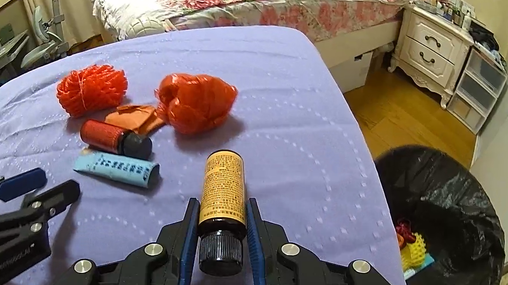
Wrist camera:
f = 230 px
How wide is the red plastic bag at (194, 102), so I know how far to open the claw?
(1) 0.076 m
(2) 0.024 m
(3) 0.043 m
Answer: 3
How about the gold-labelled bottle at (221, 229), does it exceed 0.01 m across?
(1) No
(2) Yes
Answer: 2
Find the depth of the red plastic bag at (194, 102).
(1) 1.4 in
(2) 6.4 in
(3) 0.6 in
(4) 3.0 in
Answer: 2
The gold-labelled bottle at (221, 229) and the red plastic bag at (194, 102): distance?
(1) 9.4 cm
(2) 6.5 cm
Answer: 1
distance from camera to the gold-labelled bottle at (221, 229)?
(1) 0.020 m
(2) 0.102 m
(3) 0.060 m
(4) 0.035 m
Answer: 2
